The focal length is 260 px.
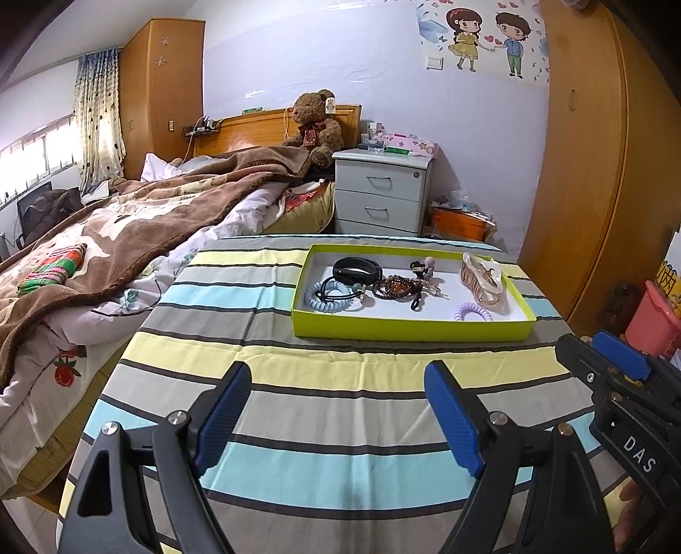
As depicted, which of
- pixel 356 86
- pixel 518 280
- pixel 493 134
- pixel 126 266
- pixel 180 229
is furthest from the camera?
pixel 356 86

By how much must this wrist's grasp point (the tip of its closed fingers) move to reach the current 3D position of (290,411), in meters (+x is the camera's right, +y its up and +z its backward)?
(-0.037, -0.060, -0.063)

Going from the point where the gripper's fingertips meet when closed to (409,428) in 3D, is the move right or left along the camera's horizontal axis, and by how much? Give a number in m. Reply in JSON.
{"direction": "right", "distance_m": 0.058}

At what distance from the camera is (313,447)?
6.68 inches

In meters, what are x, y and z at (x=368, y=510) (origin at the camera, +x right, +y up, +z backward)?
(0.021, -0.144, -0.129)

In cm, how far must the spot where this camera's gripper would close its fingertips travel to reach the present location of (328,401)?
9.1

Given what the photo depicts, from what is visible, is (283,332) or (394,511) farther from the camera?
(283,332)

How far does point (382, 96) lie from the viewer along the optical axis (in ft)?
3.777

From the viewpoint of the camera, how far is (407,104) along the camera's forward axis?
3.693ft

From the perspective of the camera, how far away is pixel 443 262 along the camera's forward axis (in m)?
0.363

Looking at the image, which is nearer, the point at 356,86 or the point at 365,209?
the point at 365,209

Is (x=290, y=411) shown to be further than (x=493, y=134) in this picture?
No

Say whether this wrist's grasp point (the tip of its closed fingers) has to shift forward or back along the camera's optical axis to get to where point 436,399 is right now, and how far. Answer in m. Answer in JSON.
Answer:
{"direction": "back", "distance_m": 0.034}

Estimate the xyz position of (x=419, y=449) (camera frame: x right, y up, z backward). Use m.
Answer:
(0.062, -0.118, -0.166)

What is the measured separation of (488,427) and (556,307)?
0.961 m

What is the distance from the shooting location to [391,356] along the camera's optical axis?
24.3 centimetres

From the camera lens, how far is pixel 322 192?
1082 mm

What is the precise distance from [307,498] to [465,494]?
0.373 ft

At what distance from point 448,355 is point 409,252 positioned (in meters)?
0.169

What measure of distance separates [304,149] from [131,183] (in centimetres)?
135.5

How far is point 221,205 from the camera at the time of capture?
79.2 cm

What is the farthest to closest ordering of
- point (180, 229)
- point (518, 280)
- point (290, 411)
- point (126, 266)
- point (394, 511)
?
point (180, 229)
point (126, 266)
point (518, 280)
point (290, 411)
point (394, 511)

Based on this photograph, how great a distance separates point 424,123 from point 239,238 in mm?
1253

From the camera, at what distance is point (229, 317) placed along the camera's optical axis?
0.283 metres

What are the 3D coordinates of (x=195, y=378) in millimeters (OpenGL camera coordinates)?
(-133, -80, -211)

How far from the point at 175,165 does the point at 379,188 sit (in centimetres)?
157.3

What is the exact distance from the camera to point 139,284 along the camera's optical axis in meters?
0.439
